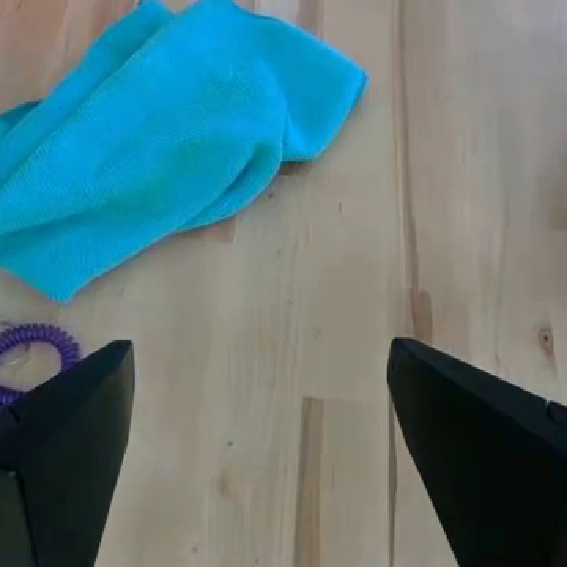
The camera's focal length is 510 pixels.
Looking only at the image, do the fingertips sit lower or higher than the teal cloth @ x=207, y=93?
Lower.
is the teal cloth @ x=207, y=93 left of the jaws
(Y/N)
Y.
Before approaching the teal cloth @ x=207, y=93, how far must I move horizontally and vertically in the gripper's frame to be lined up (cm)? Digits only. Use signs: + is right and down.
(-2.0, -5.3)
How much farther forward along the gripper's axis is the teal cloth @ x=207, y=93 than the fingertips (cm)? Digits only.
19.5
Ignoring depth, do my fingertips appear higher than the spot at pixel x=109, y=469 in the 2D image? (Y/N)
Y.
